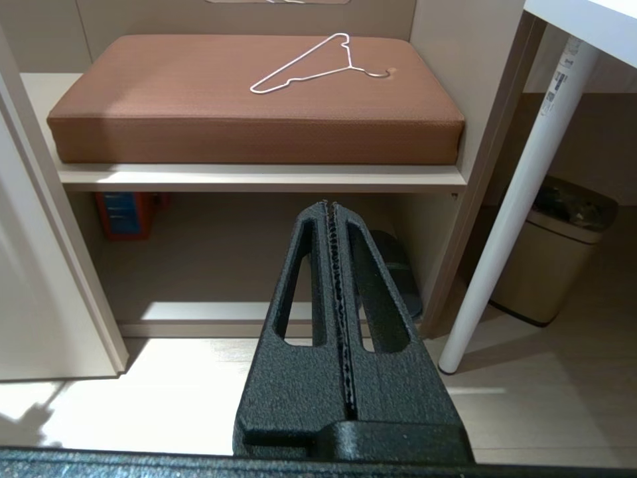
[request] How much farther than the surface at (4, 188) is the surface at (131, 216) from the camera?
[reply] 495mm
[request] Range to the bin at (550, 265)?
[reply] 919mm
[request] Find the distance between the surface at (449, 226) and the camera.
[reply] 791mm
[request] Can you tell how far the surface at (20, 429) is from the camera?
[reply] 752mm
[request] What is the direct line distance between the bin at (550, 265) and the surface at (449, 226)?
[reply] 287mm
